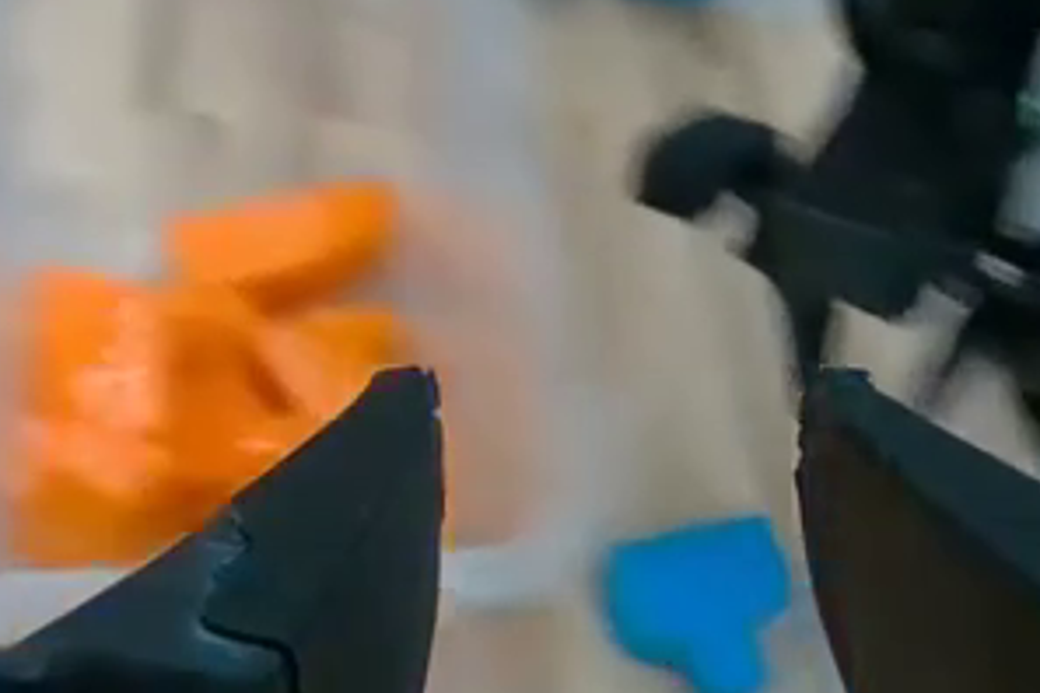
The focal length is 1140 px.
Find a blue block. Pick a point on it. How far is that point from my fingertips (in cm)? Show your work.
Where the fingertips would meet: at (626, 419), depth ≈ 11.0 cm
Blue block: at (695, 579), depth ≈ 41.1 cm
Forward = object depth − fingertip depth = 41.1 − 11.0 = 30.1 cm
Right of the fingertips ≈ 5.3 cm
Down from the fingertips ≈ 11.1 cm
Distance = √(forward² + right² + down²) = √(30.1² + 5.3² + 11.1²) = 32.5 cm
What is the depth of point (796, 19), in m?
0.670
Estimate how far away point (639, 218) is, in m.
0.545
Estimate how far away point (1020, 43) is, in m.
0.323
